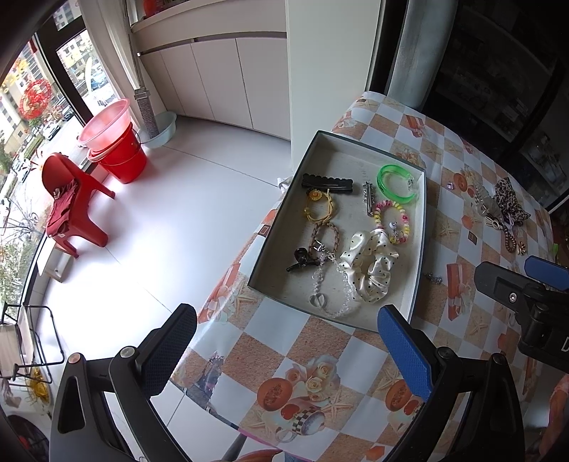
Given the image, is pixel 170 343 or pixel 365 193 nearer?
pixel 170 343

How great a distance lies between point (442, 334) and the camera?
24.6 cm

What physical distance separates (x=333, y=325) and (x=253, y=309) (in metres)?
0.106

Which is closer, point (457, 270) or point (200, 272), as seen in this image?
point (457, 270)

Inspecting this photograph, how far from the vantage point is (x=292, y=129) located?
0.789 metres

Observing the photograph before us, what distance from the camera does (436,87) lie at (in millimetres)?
556

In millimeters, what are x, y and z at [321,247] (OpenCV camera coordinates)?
(46, 7, 290)

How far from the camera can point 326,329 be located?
0.863 ft

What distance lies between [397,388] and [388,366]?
0.130ft

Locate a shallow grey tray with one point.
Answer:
(421, 227)

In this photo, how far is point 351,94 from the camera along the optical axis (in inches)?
20.71

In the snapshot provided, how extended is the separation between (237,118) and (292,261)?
1.062 m

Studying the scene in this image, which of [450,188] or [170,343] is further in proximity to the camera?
[450,188]

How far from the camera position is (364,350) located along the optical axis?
0.250 m

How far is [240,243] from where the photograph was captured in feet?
3.065

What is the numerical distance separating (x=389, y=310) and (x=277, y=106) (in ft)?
3.271

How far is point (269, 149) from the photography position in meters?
1.106

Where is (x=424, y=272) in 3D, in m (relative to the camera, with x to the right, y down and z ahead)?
(0.208, 0.045, 0.284)
